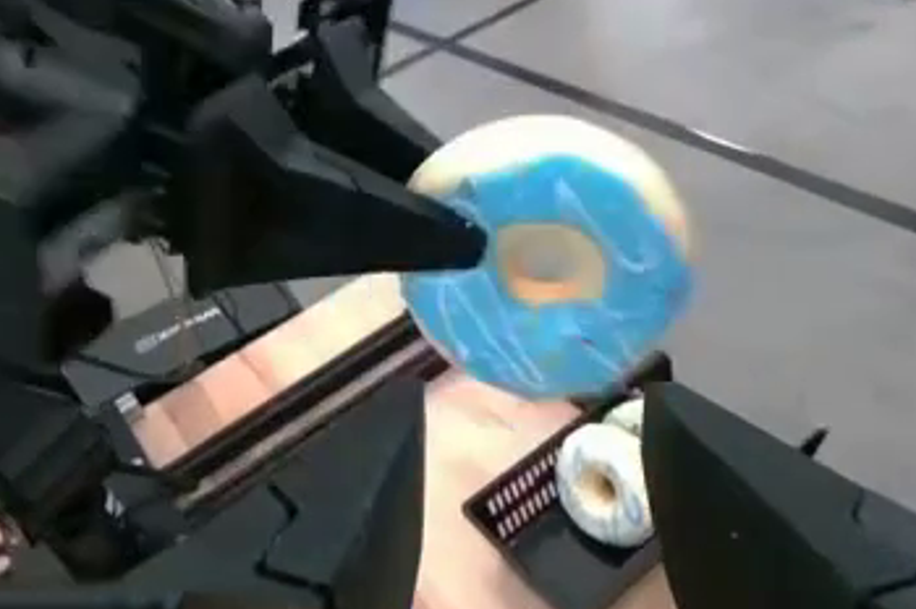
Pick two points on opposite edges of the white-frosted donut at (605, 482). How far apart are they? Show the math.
True span ≈ 7.9 cm
Opposite edges: (592, 428), (611, 544)
Span in pixels = √((611 − 592)² + (544 − 428)²) = 118 px
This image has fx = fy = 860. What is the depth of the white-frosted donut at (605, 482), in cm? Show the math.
Distance from the camera = focal length × true span / span in pixels = 860 × 7.9 / 118 = 57.6 cm
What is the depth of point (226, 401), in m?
0.800
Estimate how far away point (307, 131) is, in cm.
26.5
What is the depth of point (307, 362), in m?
0.818
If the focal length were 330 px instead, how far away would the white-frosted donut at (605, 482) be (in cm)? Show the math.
Distance from the camera = focal length × true span / span in pixels = 330 × 7.9 / 118 = 22.1 cm
